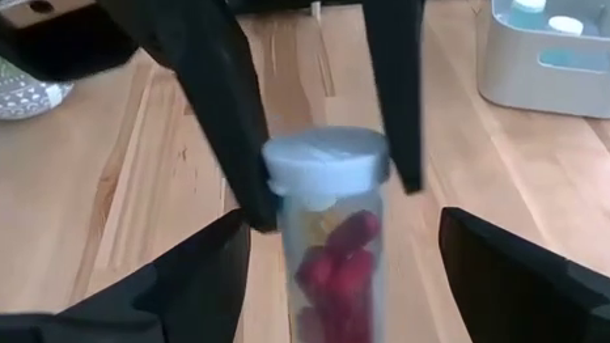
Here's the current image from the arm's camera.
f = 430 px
From the camera, how far is point (x=279, y=185)?

around 3.5 inches

How far back from the lens is point (x=142, y=202)?

around 13.0 inches

distance from camera to point (x=484, y=330)?

around 3.3 inches

Taking 2.6 inches as the threshold, is the bottle located at (x=329, y=244) beyond it from the camera?

yep

Estimate depth: point (x=207, y=97).

around 3.5 inches

Need the closer of point (x=202, y=317) and point (x=284, y=36) to the camera.

point (x=202, y=317)

